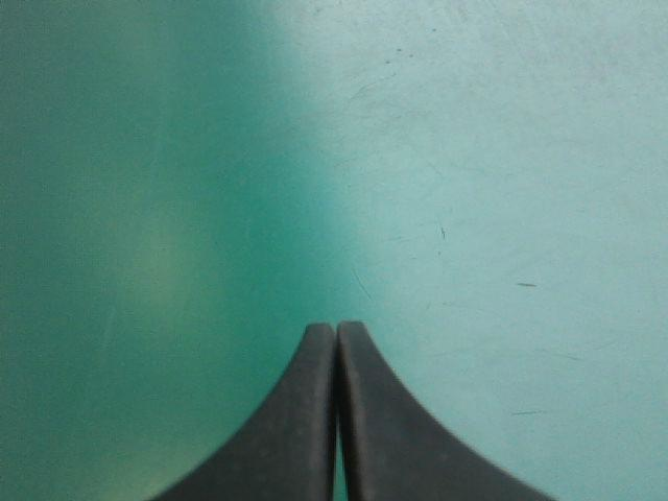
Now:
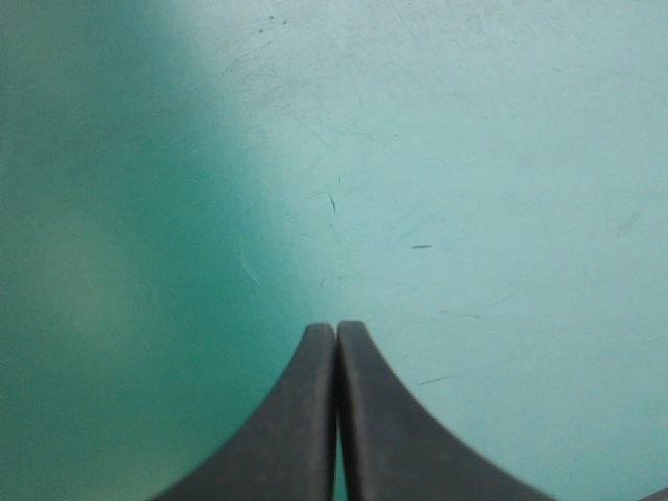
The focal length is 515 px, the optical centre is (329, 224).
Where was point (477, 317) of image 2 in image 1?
[575, 360]
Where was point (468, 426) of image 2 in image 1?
[556, 461]
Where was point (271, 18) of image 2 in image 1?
[399, 50]
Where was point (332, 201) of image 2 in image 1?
[442, 231]
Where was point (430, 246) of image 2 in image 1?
[534, 286]
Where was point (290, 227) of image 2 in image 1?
[401, 249]
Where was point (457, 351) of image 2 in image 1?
[552, 389]
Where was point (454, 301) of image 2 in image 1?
[554, 341]
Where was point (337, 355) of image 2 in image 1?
on the gripper
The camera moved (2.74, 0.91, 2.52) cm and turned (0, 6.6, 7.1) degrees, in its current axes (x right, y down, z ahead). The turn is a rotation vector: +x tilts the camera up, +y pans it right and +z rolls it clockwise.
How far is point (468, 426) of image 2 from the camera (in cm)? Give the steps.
Same point in image 1: (556, 461)
Lens distortion: small
Without the rotation = (556, 461) rotated by (0, -6.6, -7.1) degrees = (514, 425)
Shift in x = 514 - 468 = 46 px
Pixels from centre = 514 - 329 = 185 px
Depth = (focal length * move right - pixels from centre * move ahead) / shift = (515 * 2.74 - 185 * 2.52) / 46 = (1411.1 - 466.2) / 46 = 944.9 / 46 = 20.5 cm
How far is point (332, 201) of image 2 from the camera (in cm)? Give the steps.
Same point in image 1: (442, 231)
Lens distortion: small
Without the rotation = (442, 231) rotated by (0, -6.6, -7.1) degrees = (381, 221)
Shift in x = 381 - 332 = 49 px
Pixels from centre = 381 - 329 = 52 px
Depth = (focal length * move right - pixels from centre * move ahead) / shift = (515 * 2.74 - 52 * 2.52) / 49 = (1411.1 - 131.04) / 49 = 1280.06 / 49 = 26.1 cm
